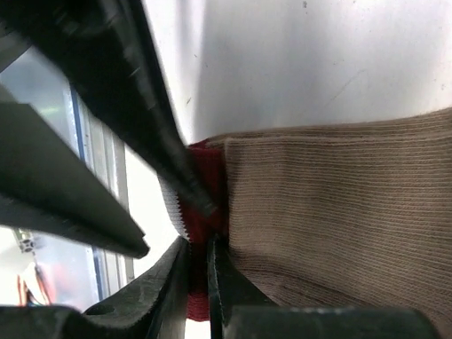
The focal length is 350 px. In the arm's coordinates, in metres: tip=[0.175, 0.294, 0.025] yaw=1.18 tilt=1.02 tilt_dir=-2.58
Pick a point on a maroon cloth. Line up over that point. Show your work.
Maroon cloth: pixel (201, 229)
Going straight down, the gripper lands at: (224, 236)
Offset right in the image ≈ 0.008 m (measured parallel to the ground, though from here the point appears left of the landing spot)
Offset up in the image ≈ 0.012 m
Image right, in the arm's axes = (cos(yaw), sin(yaw)) = (cos(1.18), sin(1.18)) = (0.381, 0.925)
Image up, in the arm's axes = (-sin(yaw), cos(yaw)) = (-0.925, 0.381)
Move = offset right × image right + offset up × image up = 0.008 × (0.381, 0.925) + 0.012 × (-0.925, 0.381) = (-0.008, 0.012) m
Target = tip + move = (0.175, 0.294) + (-0.008, 0.012) = (0.167, 0.306) m
Length of the move = √((-0.008)² + 0.012²) = 0.014 m
Lined up before moving (within 0.02 m)? 0.014 < 0.02, so yes
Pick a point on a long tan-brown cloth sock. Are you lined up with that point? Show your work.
Long tan-brown cloth sock: pixel (362, 214)
Going straight down, the gripper lands at: (224, 236)
Offset right in the image ≈ 0.062 m
Offset up in the image ≈ 0.032 m
Image right, in the arm's axes = (cos(yaw), sin(yaw)) = (cos(1.18), sin(1.18)) = (0.381, 0.925)
Image up, in the arm's axes = (-sin(yaw), cos(yaw)) = (-0.925, 0.381)
Move = offset right × image right + offset up × image up = 0.062 × (0.381, 0.925) + 0.032 × (-0.925, 0.381) = (-0.006, 0.070) m
Target = tip + move = (0.175, 0.294) + (-0.006, 0.070) = (0.169, 0.364) m
Length of the move = √((-0.006)² + 0.070²) = 0.070 m
Lined up (within 0.02 m)? 0.070 ≥ 0.02, so no
